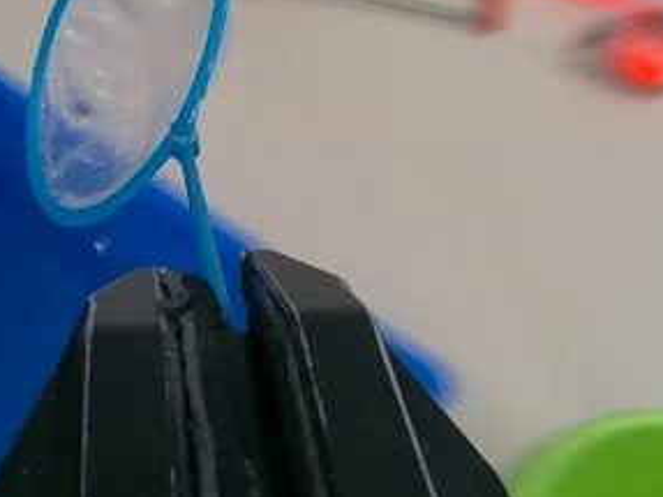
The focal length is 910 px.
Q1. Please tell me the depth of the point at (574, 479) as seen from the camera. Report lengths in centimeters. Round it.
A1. 25 centimeters

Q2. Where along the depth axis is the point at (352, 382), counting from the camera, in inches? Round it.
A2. 3 inches

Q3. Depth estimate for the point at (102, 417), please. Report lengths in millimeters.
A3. 62 millimeters

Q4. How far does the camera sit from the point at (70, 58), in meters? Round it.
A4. 0.20 meters

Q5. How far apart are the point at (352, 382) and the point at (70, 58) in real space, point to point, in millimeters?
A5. 157 millimeters

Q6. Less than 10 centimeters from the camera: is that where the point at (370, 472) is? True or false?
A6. true

